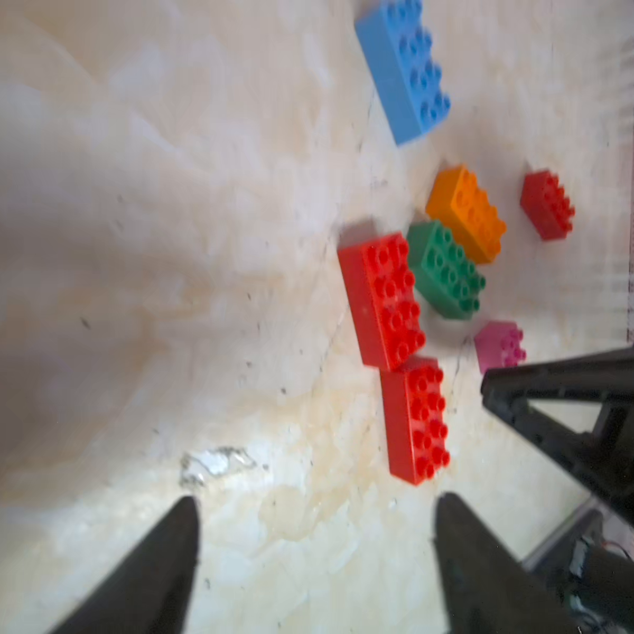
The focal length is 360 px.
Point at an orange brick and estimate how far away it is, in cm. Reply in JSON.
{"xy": [457, 205], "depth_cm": 22.3}
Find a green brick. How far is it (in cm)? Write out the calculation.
Location: (450, 282)
Endpoints: (410, 228), (473, 315)
Span in pixels = sqrt((473 - 410)**2 + (315 - 228)**2) = 107 px
Actual span ~ 6.6 cm
Depth = focal length * actual span / span in pixels = 360 * 6.6 / 107 = 22.2 cm
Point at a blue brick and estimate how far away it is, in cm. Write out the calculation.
Location: (393, 38)
Endpoints: (374, 79), (432, 60)
Span in pixels = sqrt((432 - 374)**2 + (79 - 60)**2) = 61 px
Actual span ~ 3.4 cm
Depth = focal length * actual span / span in pixels = 360 * 3.4 / 61 = 20.1 cm
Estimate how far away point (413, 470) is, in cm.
19.8
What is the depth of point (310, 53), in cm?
17.5
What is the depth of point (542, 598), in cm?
6.2
